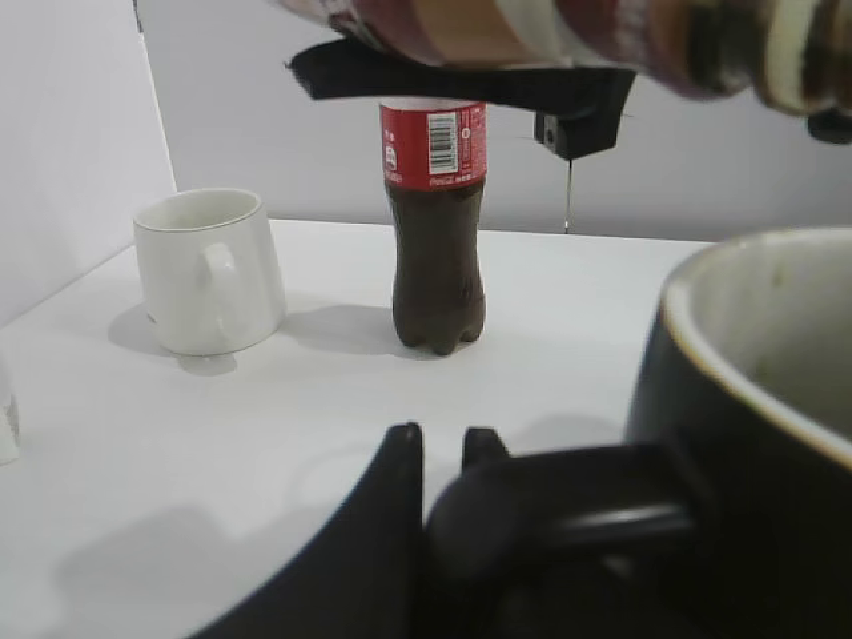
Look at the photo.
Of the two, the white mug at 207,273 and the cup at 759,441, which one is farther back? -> The farther one is the white mug.
